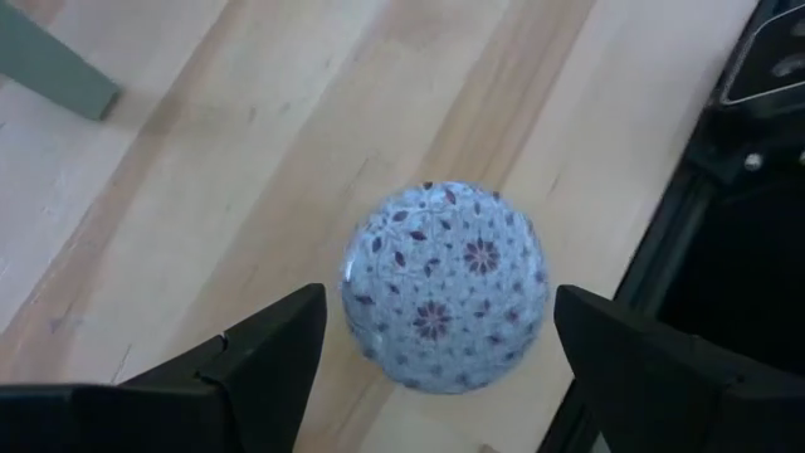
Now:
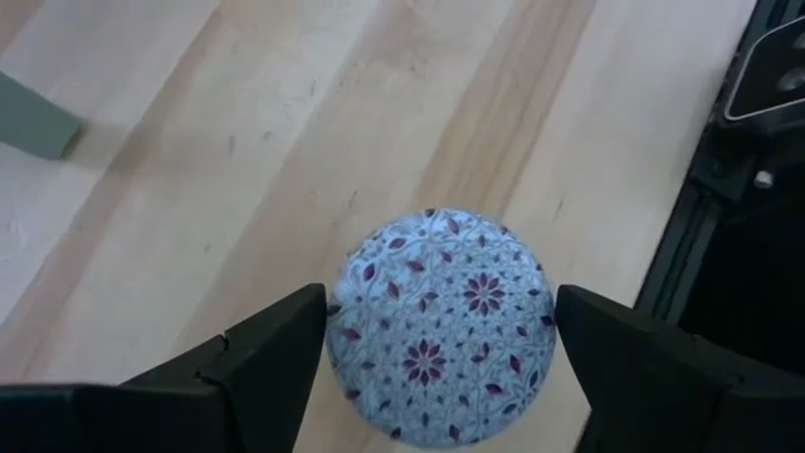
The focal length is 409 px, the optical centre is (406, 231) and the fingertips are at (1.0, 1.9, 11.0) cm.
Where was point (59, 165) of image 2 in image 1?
[98, 126]
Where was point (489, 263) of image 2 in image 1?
[485, 228]
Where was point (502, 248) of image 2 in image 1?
[496, 214]
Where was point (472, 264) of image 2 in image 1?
[469, 230]
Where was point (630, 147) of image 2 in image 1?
[628, 130]
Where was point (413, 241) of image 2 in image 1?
[415, 213]
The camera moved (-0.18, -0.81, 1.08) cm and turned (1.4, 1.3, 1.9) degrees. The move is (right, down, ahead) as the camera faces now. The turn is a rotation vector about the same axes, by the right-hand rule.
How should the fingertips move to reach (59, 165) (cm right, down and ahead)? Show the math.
In image 1: (98, 126)
Lens distortion: small
With the camera's turn undone = (98, 126) rotated by (-1.4, -1.3, -1.9) degrees = (82, 145)
Disparity in x = 82 - 59 = 23 px
Pixels from centre = 82 - 406 = -324 px
Depth = (focal length × move right - pixels from centre × move ahead) / disparity = (409 × (-0.18) - (-324) × 1.08) / 23 = (-73.62 - (-349.92)) / 23 = 276.3 / 23 = 12.0 cm
Right of the camera = (x - centre x) × depth / focal length = (59 - 406) × 12.0 / 409 = -10.2 cm
Down from the camera = (y - centre y) × depth / focal length = (165 - 231) × 12.0 / 409 = -1.9 cm
From the fingertips = (right, down, depth) - fingertips = (-10.2, -1.9, 12.0) - (1.0, 1.9, 11.0) = (-11.2, -3.8, 1.0) cm
Is that point where the fingertips would close? no
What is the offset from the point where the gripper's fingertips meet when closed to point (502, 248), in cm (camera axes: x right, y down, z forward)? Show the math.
In image 1: (496, 214)
Lens distortion: small
With the camera's turn undone = (496, 214) rotated by (-1.4, -1.3, -1.9) degrees = (486, 221)
Disparity in y = 221 - 248 = -27 px
Pixels from centre = 221 - 231 = -10 px
Depth = (focal length × move down - pixels from centre × move ahead) / disparity = (409 × (-0.81) - (-10) × 1.08) / (-27) = (-331.29 - (-10.8)) / (-27) = -320.49 / (-27) = 11.9 cm
Right of the camera = (x - centre x) × depth / focal length = (502 - 406) × 11.9 / 409 = 2.8 cm
Down from the camera = (y - centre y) × depth / focal length = (248 - 231) × 11.9 / 409 = 0.5 cm
From the fingertips = (right, down, depth) - fingertips = (2.8, 0.5, 11.9) - (1.0, 1.9, 11.0) = (1.8, -1.4, 0.9) cm
Is that point where the fingertips would close? maybe
